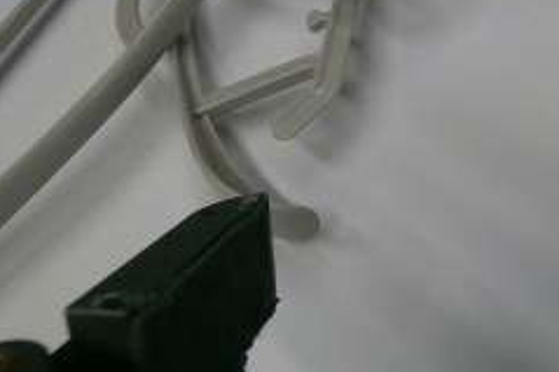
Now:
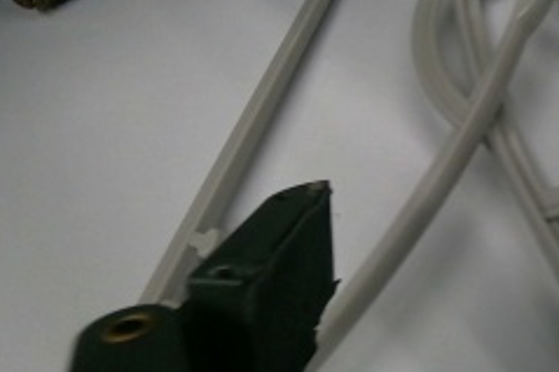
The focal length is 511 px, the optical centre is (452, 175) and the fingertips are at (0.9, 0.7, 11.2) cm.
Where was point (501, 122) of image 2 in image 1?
[181, 49]
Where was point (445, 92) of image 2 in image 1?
[133, 30]
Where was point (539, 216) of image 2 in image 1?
[189, 114]
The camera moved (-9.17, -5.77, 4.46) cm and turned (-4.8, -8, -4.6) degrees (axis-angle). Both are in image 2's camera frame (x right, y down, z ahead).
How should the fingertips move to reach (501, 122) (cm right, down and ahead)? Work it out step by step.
Same point in image 1: (181, 49)
Lens distortion: small
With the camera's turn undone = (181, 49) rotated by (4.8, 8, 4.6) degrees = (273, -6)
Shift in x = 273 - 501 = -228 px
Pixels from centre = 273 - 452 = -179 px
Depth = (focal length · move right - pixels from centre · move ahead) / shift = (511 · (-9.17) - (-179) · 4.46) / (-228) = (-4685.87 - (-798.34)) / (-228) = -3887.53 / (-228) = 17.1 cm
Right of the camera = (x - centre x) · depth / focal length = (501 - 452) · 17.1 / 511 = 1.6 cm
Down from the camera = (y - centre y) · depth / focal length = (122 - 175) · 17.1 / 511 = -1.8 cm
Offset = (right, down, depth) - fingertips = (1.6, -1.8, 17.1) - (0.9, 0.7, 11.2) = (0.7, -2.5, 5.9) cm
Between the fingers? no
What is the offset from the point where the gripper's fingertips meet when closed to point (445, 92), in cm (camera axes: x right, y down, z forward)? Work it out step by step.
Same point in image 1: (133, 30)
Lens distortion: small
With the camera's turn undone = (133, 30) rotated by (4.8, 8, 4.6) degrees = (231, -27)
Shift in x = 231 - 445 = -214 px
Pixels from centre = 231 - 452 = -221 px
Depth = (focal length · move right - pixels from centre · move ahead) / shift = (511 · (-9.17) - (-221) · 4.46) / (-214) = (-4685.87 - (-985.66)) / (-214) = -3700.21 / (-214) = 17.3 cm
Right of the camera = (x - centre x) · depth / focal length = (445 - 452) · 17.3 / 511 = -0.2 cm
Down from the camera = (y - centre y) · depth / focal length = (92 - 175) · 17.3 / 511 = -2.8 cm
Offset = (right, down, depth) - fingertips = (-0.2, -2.8, 17.3) - (0.9, 0.7, 11.2) = (-1.1, -3.5, 6.1) cm
Between the fingers? no
